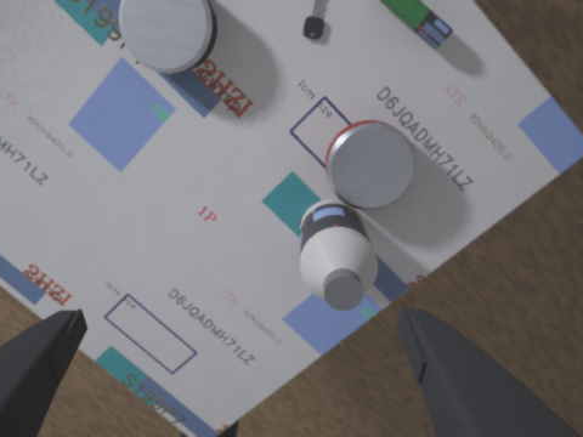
Could you work out the distance between the can at (x=169, y=33) and the bottle at (x=337, y=254)?
~24.4 cm
Distance between the key at (x=313, y=23) and the battery at (x=420, y=20) please
9.4 cm
What's the depth of pixel (x=214, y=217) in this frame?
Looks like 46.1 cm.
Distance of pixel (x=186, y=276) relative to pixel (x=536, y=311)?
It comes to 122.6 cm.
Report the depth value at the bottle at (x=337, y=254).
About 34.4 cm.
